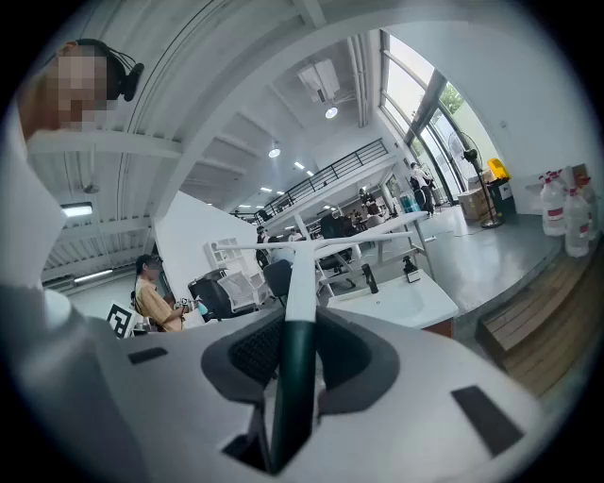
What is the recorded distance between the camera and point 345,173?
5.885 metres

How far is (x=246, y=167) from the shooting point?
6.334m

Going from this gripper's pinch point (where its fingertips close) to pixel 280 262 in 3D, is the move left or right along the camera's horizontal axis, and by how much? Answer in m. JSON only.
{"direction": "left", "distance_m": 0.216}

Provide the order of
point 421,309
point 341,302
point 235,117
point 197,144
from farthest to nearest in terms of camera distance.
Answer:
point 235,117 → point 197,144 → point 341,302 → point 421,309

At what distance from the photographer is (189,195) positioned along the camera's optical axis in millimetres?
3396

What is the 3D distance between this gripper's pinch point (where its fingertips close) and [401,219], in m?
1.263

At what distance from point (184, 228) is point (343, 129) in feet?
23.939

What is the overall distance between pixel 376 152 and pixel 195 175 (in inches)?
325.48

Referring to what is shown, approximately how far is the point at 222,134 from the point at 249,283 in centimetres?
603.7

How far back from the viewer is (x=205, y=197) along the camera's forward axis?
666.9cm

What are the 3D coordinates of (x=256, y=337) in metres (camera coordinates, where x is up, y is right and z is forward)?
(-0.054, -0.024, 0.067)

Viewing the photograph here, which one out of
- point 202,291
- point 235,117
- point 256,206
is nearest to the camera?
point 202,291

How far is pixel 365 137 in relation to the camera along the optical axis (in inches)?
205.36

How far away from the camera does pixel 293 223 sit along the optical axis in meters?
7.347

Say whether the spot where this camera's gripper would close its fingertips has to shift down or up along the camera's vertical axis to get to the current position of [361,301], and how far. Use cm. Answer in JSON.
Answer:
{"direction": "down", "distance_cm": 29.6}

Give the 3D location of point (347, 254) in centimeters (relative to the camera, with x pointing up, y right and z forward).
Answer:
(-22.9, 69.5, 203.4)

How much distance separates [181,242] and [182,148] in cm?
236.1

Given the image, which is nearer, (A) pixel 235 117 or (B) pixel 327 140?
(A) pixel 235 117

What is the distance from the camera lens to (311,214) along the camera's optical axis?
25.080ft

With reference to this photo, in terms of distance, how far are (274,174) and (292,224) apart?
280.1 cm

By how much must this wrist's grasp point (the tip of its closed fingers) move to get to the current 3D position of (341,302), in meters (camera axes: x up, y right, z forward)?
(-0.333, 0.252, 0.695)

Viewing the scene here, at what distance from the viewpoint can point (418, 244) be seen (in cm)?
216.0

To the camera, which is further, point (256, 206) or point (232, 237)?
point (256, 206)

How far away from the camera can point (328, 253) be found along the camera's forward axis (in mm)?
1098

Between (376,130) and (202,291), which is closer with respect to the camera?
(202,291)

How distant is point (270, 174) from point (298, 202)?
83.19 inches

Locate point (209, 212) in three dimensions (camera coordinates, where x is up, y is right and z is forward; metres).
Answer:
(0.795, -2.794, 3.871)
